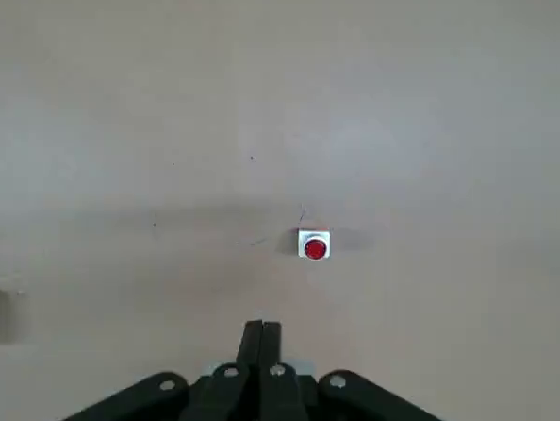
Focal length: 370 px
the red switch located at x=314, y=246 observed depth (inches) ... 15.8
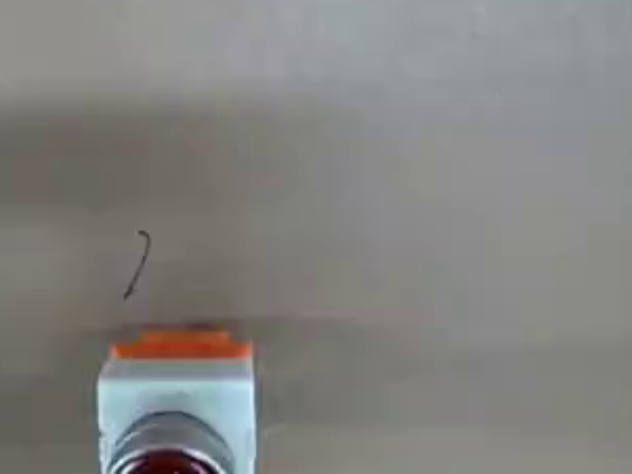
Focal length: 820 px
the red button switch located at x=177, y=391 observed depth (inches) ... 7.1
